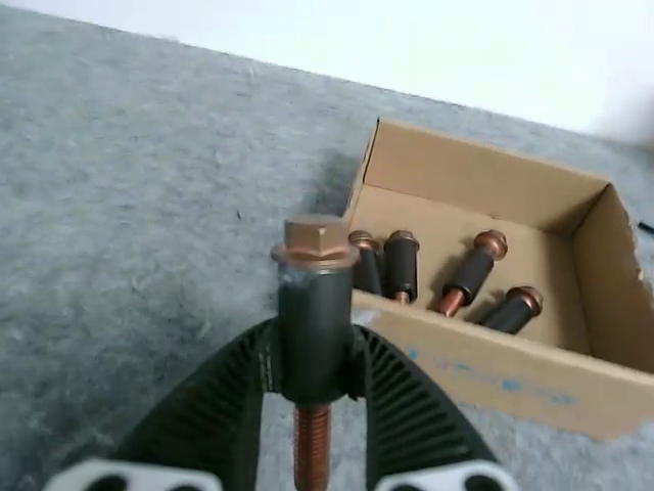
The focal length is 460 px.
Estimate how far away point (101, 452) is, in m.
0.17
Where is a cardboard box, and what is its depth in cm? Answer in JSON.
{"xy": [575, 368], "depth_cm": 18.1}
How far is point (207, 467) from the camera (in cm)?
7.6
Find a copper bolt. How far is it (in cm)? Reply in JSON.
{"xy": [312, 419], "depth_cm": 12.0}
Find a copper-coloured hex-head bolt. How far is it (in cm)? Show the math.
Location: (492, 248)
Edge pixels: (460, 266), (483, 281)
Span in the image = √((483 − 460)² + (281 − 266)²) = 27 px
Physical span ≈ 1.5 cm
Distance = focal length × physical span ÷ span in the image = 460 × 1.5 ÷ 27 = 25.6 cm
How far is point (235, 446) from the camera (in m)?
0.08
